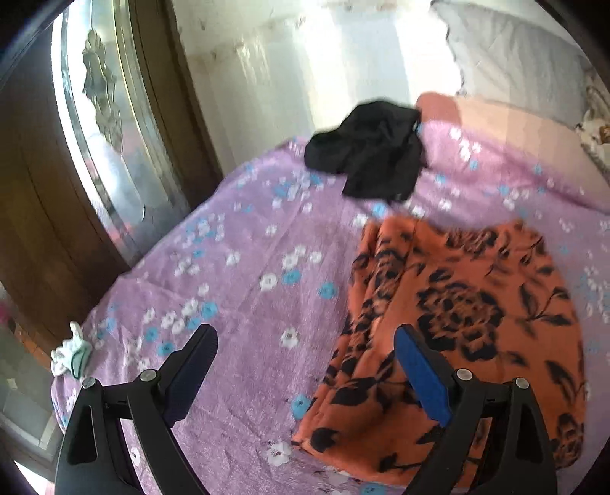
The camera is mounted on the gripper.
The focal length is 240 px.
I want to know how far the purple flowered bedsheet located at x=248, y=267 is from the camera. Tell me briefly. Maybe 31.6 cm.
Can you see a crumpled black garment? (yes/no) Yes
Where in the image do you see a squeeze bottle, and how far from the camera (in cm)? I can't spot any squeeze bottle.
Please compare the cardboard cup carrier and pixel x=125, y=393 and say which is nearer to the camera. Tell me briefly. I don't see the cardboard cup carrier anywhere in the frame.
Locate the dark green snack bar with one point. I can't tell, because I don't see any dark green snack bar.
